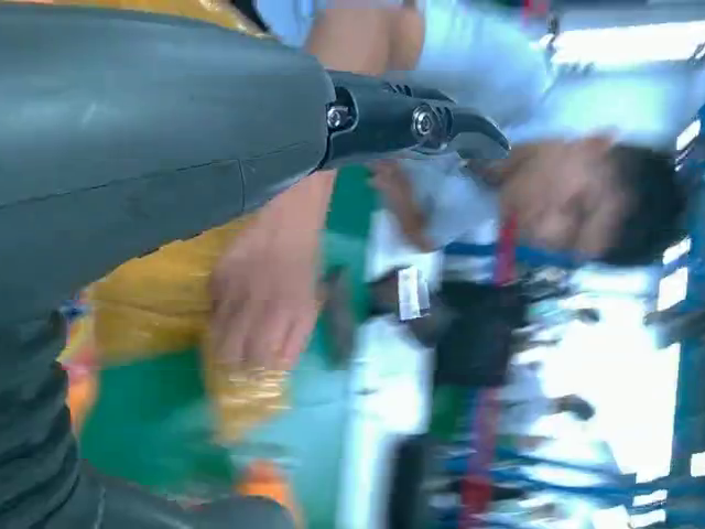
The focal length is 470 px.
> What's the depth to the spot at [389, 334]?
Roughly 91 cm.
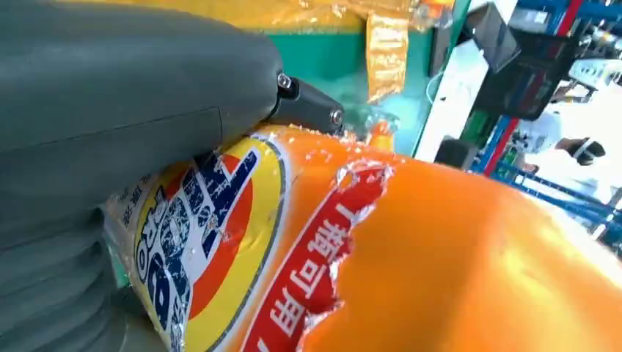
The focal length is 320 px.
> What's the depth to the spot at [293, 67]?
Roughly 36 cm.
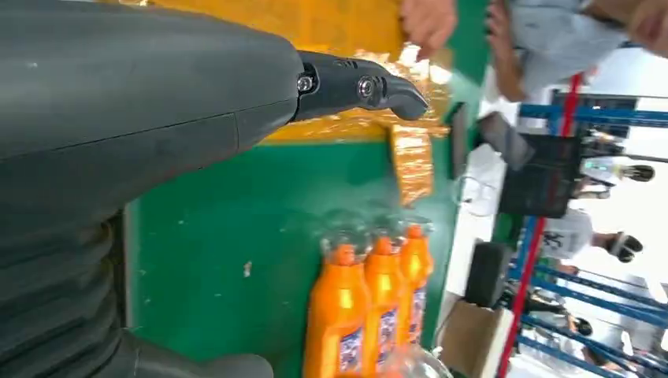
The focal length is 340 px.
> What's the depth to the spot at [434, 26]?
Roughly 45 cm.
